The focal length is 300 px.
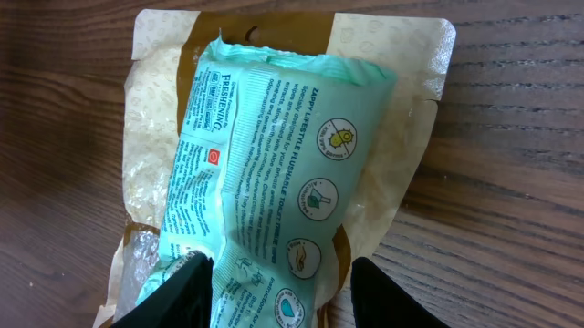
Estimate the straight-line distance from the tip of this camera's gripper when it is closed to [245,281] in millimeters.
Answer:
21

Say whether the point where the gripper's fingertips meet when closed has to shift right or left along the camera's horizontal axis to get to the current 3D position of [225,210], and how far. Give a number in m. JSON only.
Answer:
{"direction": "left", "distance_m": 0.022}

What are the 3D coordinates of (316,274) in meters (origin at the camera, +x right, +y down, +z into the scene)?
(0.009, 0.036, 0.094)

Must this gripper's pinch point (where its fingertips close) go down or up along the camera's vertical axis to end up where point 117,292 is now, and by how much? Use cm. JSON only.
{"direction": "down", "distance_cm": 3.5}

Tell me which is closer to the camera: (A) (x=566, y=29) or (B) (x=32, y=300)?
(A) (x=566, y=29)

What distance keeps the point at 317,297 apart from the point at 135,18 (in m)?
0.17

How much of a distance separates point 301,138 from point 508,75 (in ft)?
0.24

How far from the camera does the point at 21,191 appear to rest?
0.25m

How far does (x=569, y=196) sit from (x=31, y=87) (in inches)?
12.44

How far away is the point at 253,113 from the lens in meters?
0.10

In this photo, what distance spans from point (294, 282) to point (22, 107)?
261 millimetres

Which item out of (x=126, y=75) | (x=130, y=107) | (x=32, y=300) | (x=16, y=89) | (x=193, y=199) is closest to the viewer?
(x=193, y=199)

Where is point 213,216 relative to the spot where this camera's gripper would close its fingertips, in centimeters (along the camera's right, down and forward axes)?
(-2.7, -1.5, 1.3)

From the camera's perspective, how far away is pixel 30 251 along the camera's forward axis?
10.20 inches

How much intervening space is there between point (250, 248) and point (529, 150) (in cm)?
9.9

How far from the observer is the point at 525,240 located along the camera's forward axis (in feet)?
0.34

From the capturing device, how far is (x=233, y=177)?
10.0 centimetres

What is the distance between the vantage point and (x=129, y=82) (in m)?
0.16

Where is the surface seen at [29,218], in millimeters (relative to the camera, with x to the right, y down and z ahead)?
(-222, 48, 251)

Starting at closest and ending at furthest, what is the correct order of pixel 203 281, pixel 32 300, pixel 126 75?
pixel 203 281 → pixel 126 75 → pixel 32 300

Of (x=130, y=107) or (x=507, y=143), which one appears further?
(x=130, y=107)

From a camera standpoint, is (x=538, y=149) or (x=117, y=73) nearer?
(x=538, y=149)

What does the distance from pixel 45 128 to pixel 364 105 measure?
24.2 centimetres

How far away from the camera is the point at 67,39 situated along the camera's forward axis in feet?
0.63

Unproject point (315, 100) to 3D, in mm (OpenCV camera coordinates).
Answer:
(8, -19, 90)

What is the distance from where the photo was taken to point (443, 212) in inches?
4.40

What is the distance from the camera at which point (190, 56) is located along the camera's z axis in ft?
0.44
